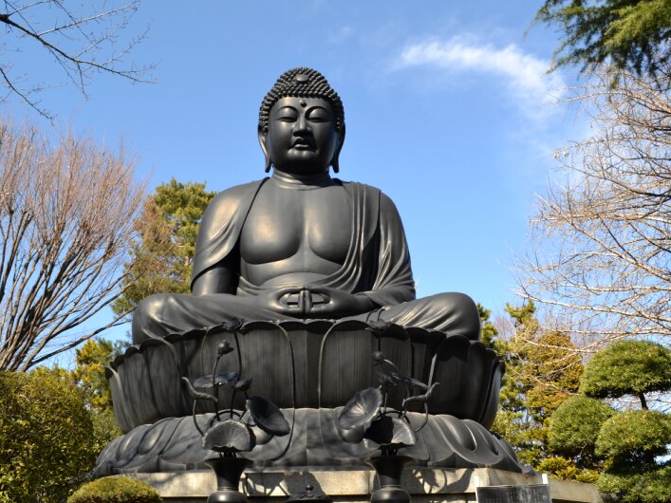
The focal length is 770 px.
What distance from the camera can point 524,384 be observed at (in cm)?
1852

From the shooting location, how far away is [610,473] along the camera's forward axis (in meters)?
8.49

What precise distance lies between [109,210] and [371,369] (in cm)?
879

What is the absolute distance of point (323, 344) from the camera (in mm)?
5590

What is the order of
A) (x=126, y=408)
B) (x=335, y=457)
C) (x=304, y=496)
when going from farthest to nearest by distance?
(x=126, y=408) > (x=335, y=457) > (x=304, y=496)

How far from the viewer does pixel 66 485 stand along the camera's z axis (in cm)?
520

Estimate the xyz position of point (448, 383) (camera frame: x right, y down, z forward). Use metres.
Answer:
(0.85, 1.00, 5.87)

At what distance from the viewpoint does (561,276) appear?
1106cm

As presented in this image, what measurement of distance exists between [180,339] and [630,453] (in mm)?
5380

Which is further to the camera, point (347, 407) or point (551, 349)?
point (551, 349)

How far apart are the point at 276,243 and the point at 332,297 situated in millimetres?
1224

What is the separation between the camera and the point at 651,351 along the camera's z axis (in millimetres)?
9017

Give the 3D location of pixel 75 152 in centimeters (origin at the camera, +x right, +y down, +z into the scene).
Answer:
(-439, -168, 1296)

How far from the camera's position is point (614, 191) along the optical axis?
1060 cm

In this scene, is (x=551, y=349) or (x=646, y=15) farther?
(x=551, y=349)

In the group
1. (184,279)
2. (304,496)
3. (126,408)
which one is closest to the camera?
(304,496)

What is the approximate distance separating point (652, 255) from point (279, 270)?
5.88 metres

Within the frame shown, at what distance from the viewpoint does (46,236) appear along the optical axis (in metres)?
12.3

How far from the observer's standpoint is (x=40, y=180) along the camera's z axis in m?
12.2

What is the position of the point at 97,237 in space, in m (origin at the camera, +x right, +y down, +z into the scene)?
(-4.03, -0.23, 12.99)

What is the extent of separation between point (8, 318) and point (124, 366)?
21.7 ft

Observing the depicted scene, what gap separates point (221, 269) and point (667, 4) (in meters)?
4.52

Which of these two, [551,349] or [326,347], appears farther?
[551,349]
